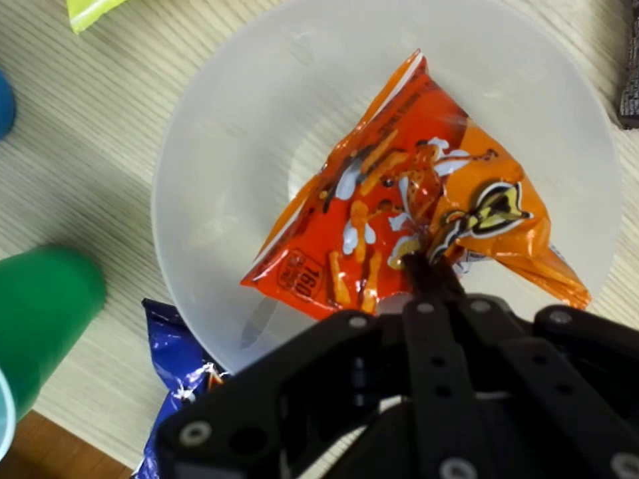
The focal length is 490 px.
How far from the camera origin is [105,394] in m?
0.347

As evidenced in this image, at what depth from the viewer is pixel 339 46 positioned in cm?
22.2

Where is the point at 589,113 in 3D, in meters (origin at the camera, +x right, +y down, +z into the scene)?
(0.108, -0.050, 0.190)

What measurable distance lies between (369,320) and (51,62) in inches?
10.15

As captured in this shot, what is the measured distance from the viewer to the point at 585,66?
0.861 feet

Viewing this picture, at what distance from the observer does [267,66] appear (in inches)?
8.44

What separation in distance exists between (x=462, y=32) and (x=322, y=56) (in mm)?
65

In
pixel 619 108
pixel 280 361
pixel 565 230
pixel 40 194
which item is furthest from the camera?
pixel 40 194

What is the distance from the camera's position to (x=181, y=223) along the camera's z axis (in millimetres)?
226

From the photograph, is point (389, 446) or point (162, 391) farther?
point (162, 391)

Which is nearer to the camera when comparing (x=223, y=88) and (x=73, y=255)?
(x=223, y=88)

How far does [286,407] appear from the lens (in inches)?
3.86

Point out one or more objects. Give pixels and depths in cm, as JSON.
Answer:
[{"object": "orange bag", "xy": [366, 213], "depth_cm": 16.7}, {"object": "blue bag", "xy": [172, 353], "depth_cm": 27.4}]

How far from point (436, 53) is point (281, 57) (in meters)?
0.073

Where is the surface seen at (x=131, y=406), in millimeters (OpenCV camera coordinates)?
(-132, 118, 349)

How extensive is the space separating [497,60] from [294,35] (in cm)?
8.7

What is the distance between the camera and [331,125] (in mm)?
279

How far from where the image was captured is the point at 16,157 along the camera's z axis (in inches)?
11.73
